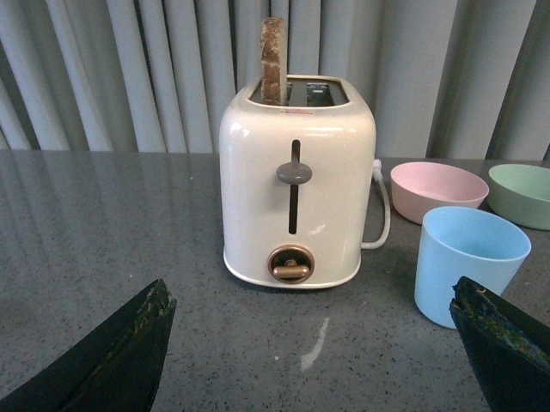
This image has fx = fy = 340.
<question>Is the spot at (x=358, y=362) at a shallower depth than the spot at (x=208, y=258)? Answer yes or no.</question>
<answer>yes</answer>
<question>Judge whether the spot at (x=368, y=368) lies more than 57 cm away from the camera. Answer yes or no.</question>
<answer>no</answer>
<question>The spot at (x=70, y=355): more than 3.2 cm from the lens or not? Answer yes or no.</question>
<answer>yes</answer>
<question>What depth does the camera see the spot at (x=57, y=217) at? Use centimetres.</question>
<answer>approximately 43.3 cm</answer>
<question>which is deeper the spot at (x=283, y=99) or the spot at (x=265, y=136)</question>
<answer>the spot at (x=283, y=99)</answer>
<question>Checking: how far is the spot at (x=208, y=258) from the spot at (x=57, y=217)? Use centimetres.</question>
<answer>approximately 22.3 cm</answer>
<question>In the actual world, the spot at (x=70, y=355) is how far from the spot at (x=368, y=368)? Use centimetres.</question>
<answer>approximately 22.9 cm</answer>
